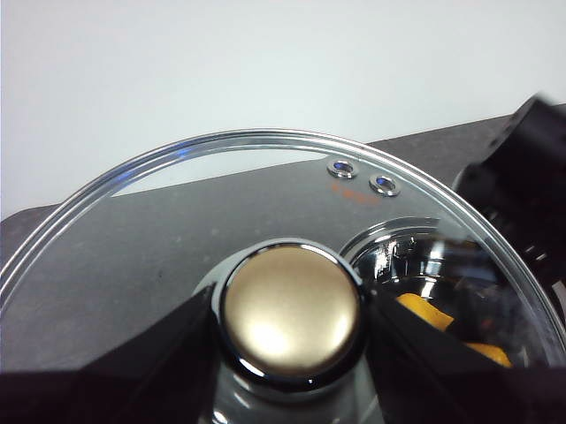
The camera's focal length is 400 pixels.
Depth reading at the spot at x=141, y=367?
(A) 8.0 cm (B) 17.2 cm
A
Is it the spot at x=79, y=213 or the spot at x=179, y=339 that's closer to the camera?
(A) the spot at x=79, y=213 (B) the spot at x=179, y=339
B
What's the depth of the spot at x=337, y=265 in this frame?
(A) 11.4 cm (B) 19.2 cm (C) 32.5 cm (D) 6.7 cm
A
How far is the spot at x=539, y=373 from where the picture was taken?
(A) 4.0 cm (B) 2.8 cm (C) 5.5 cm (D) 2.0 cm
C
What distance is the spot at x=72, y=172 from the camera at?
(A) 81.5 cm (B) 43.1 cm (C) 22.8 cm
A
